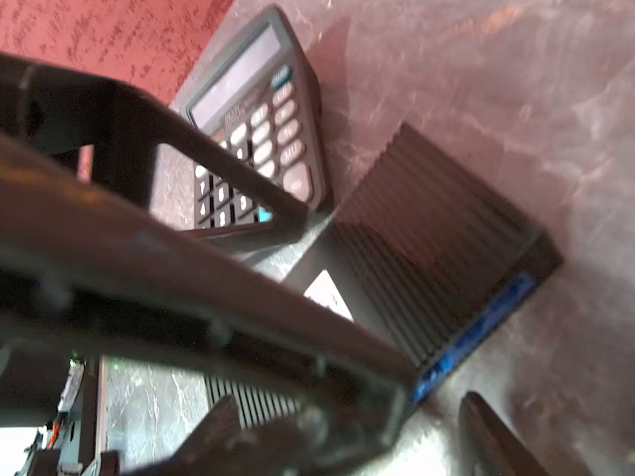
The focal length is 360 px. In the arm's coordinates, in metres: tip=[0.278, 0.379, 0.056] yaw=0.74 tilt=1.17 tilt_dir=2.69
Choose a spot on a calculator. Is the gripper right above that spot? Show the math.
Calculator: at (261, 135)
Spot straight below the gripper: (420, 421)
Offset right in the image ≈ -0.074 m
Offset up in the image ≈ 0.147 m
Image right, in the arm's axes = (cos(yaw), sin(yaw)) = (cos(0.74), sin(0.74)) = (0.738, 0.674)
Image up, in the arm's axes = (-sin(yaw), cos(yaw)) = (-0.674, 0.738)
Move = offset right * image right + offset up * image up = -0.074 * (0.738, 0.674) + 0.147 * (-0.674, 0.738) = (-0.154, 0.059) m
Goal = tip + move = (0.278, 0.379) + (-0.154, 0.059) = (0.124, 0.438) m
Length of the move = sqrt((-0.154)^2 + 0.059^2) = 0.165 m
Lined up (within 0.02 m)? 0.165 >= 0.02, so no
